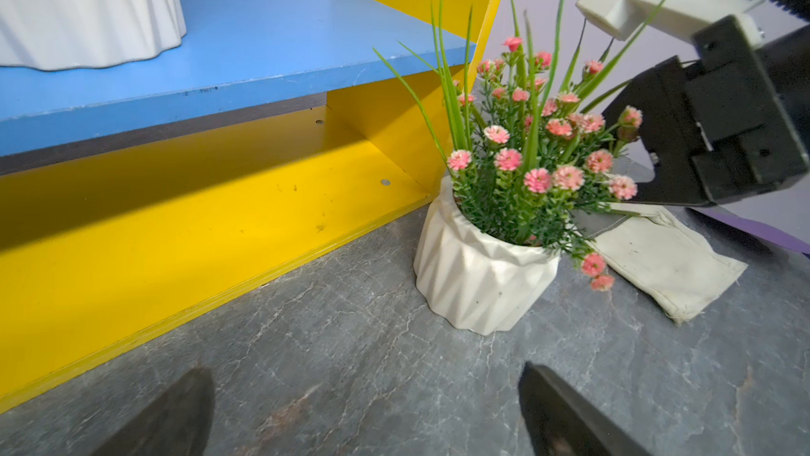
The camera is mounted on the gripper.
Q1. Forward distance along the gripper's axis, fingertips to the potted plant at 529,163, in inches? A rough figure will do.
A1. 3 in

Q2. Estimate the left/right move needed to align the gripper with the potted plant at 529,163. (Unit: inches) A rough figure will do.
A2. right: 3 in

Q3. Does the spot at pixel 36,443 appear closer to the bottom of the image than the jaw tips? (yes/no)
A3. yes

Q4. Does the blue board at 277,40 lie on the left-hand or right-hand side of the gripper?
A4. left

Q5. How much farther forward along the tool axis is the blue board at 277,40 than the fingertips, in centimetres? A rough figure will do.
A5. 15 cm

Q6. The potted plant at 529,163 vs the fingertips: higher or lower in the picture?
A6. higher

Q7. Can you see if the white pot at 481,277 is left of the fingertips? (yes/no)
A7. no

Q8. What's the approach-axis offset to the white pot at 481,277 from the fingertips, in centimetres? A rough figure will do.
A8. 9 cm

